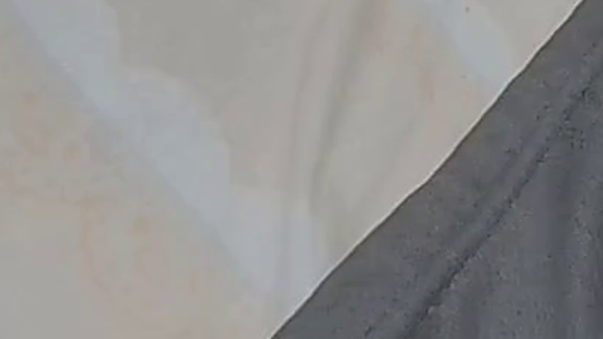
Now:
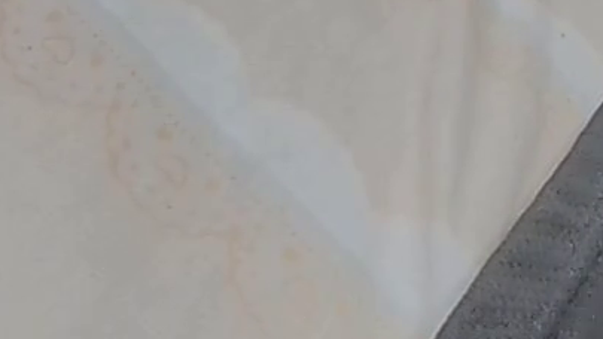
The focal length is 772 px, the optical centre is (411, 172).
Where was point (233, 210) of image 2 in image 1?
[91, 178]
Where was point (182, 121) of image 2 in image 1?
[49, 87]
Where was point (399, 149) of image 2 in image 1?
[271, 121]
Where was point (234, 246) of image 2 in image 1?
[89, 213]
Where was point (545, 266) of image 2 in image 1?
[408, 247]
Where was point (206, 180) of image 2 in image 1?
[67, 147]
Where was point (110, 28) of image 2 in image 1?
out of view
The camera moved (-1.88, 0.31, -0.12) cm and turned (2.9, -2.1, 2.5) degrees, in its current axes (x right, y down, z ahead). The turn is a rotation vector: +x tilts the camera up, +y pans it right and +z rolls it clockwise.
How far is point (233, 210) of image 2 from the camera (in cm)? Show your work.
Match in image 1: (91, 178)
Lens distortion: too large to triangulate
Estimated depth ≈ 12.4 cm
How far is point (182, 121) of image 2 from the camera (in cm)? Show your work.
Match in image 1: (49, 87)
Lens distortion: too large to triangulate
Estimated depth ≈ 12.8 cm
